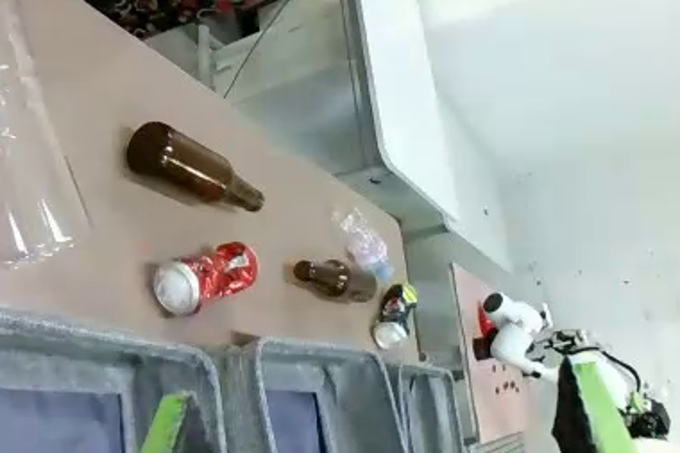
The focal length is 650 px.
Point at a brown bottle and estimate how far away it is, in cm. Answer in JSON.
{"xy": [160, 151], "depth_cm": 57.0}
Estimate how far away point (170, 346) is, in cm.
46.5
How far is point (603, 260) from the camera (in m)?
3.590
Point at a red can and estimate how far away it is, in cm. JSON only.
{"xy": [187, 283], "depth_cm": 56.4}
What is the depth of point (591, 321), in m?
3.552
